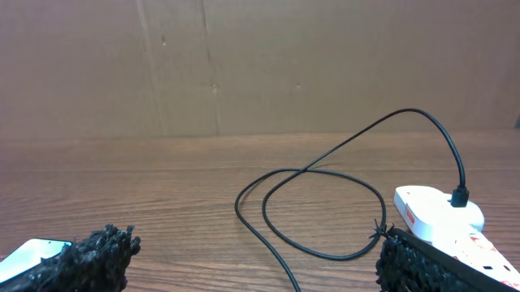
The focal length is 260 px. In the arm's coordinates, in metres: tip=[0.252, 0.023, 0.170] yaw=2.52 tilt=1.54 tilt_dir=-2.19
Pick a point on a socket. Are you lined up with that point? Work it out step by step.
Socket: at (435, 212)
Going straight down, the gripper lands: below the picture
Error right in the picture ≈ 0.181 m
Error up in the picture ≈ 0.149 m
Picture right, in the arm's axes = (cos(yaw), sin(yaw)) = (cos(2.52), sin(2.52)) = (-0.813, 0.582)
Picture up, in the arm's axes = (-sin(yaw), cos(yaw)) = (-0.582, -0.813)
Move = error right × picture right + error up × picture up = 0.181 × (-0.813, 0.582) + 0.149 × (-0.582, -0.813) = (-0.234, -0.016) m
Goal = tip + move = (0.252, 0.023) + (-0.234, -0.016) = (0.018, 0.007) m
Length of the move = √((-0.234)² + (-0.016)²) = 0.235 m
Lined up (within 0.02 m)? 0.235 ≥ 0.02, so no
